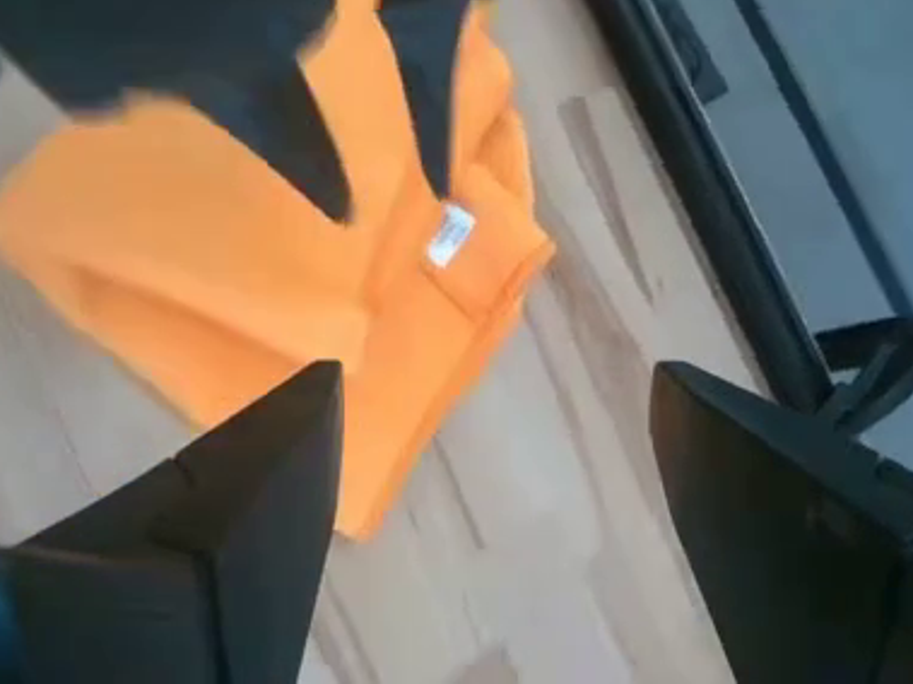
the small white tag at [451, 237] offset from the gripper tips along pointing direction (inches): 7.4
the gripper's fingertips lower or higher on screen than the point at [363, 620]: higher
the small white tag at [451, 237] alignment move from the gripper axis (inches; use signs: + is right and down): -0.1, 1.8
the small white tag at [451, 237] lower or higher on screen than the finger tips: higher
